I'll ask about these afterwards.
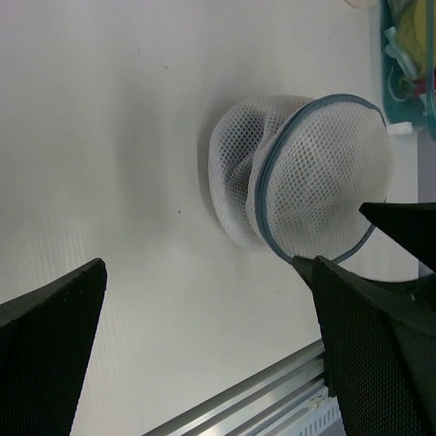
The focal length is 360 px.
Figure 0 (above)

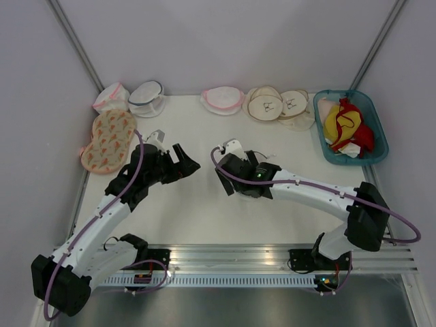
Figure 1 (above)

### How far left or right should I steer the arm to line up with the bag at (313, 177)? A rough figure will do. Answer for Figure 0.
right by 87mm

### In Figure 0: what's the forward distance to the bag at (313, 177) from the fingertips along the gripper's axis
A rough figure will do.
roughly 130mm

